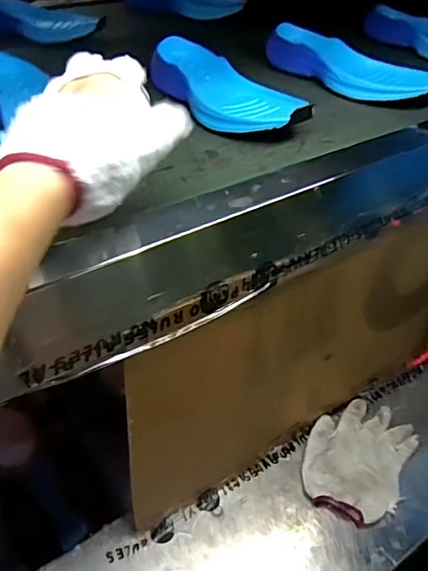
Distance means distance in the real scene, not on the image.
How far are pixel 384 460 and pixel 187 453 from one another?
29.8 centimetres

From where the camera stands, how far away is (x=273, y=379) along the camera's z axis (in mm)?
614

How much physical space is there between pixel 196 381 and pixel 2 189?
12.63 inches

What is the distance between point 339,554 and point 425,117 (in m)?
0.546

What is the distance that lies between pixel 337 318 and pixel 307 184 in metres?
0.234

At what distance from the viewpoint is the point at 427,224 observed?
26.20 inches

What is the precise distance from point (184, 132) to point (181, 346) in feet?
0.668

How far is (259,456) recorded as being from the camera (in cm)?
70.3

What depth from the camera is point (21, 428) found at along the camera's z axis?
2.353ft

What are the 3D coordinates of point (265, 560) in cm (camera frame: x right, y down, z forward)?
(6.3, 33.6, 59.8)

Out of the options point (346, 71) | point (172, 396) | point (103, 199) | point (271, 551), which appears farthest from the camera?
point (346, 71)

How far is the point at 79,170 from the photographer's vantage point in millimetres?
274

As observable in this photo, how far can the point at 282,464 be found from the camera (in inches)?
27.66

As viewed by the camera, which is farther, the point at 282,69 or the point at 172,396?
the point at 282,69

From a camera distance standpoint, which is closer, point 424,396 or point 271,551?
point 271,551

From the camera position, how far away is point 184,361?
1.630ft

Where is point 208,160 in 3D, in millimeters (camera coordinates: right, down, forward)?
(-7, -125, 511)

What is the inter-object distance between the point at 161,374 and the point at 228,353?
0.276ft

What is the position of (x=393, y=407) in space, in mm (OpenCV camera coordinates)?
(281, 195, 811)

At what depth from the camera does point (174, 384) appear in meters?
0.501

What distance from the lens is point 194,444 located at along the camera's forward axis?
0.584m

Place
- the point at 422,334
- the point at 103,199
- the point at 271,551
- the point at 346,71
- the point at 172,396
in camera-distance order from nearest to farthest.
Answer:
the point at 103,199 → the point at 172,396 → the point at 271,551 → the point at 346,71 → the point at 422,334
